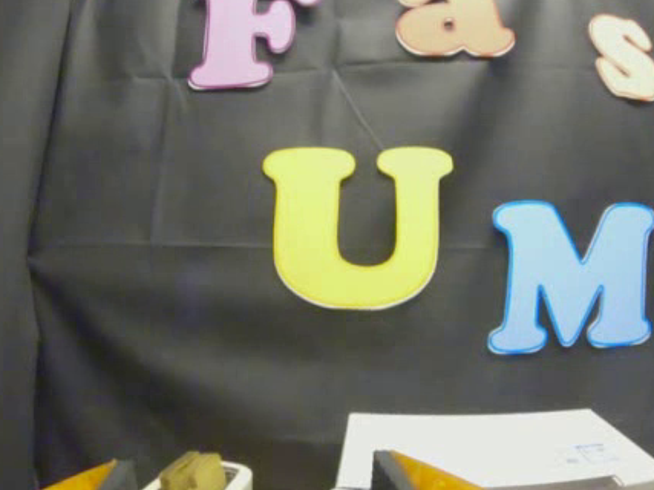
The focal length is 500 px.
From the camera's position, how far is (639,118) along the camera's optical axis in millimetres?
906

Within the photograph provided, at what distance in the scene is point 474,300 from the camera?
0.87 m

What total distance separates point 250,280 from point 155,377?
29.0 cm

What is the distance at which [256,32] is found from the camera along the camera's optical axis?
3.318 feet

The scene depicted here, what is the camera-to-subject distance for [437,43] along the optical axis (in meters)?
0.97

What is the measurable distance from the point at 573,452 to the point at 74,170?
3.554 feet

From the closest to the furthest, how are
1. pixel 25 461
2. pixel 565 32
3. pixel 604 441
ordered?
pixel 604 441
pixel 25 461
pixel 565 32

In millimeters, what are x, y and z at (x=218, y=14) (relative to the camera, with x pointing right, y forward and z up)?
(-239, 1028, 626)

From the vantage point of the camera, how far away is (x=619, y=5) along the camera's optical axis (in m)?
0.96

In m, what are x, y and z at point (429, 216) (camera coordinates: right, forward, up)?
(0.191, 0.890, 0.059)

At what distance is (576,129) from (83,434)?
1280mm

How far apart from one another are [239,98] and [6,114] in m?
0.49

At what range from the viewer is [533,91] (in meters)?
0.93

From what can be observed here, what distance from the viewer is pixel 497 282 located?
0.87m

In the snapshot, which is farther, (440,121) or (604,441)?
(440,121)

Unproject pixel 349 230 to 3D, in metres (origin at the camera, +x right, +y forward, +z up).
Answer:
(0.043, 0.904, 0.030)

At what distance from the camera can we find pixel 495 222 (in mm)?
886

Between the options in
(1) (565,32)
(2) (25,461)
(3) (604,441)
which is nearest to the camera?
(3) (604,441)

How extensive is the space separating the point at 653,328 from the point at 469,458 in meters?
0.56

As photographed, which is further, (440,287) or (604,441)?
(440,287)

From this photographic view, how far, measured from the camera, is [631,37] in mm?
946

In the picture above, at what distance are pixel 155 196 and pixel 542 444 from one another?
0.85m

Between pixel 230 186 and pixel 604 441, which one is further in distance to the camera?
pixel 230 186
